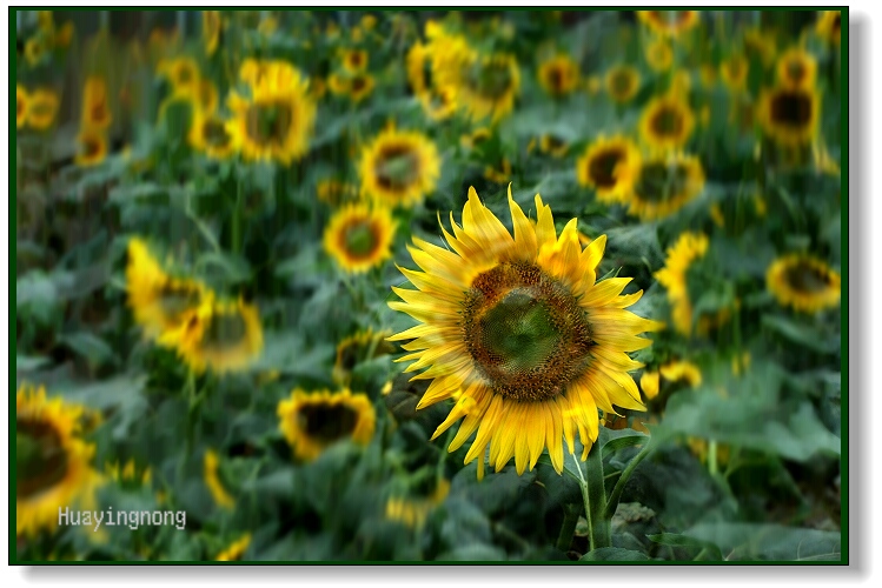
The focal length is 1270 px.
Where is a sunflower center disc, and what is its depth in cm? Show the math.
Location: (525, 332)
Opposite edges: (491, 269), (559, 393)
Apparent size = sqrt((559 - 491)**2 + (393 - 269)**2) = 141 px
Actual size ~ 10.6 cm
Distance = focal length * actual size / apparent size = 1270 * 10.6 / 141 = 95.5 cm
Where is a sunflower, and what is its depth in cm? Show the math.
Location: (521, 335)
Opposite edges: (469, 192), (582, 458)
Apparent size = sqrt((582 - 469)**2 + (458 - 192)**2) = 289 px
Actual size ~ 21.8 cm
Distance = focal length * actual size / apparent size = 1270 * 21.8 / 289 = 95.8 cm
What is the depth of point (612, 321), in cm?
95.2
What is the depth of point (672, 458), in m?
0.972
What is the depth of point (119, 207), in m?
0.982
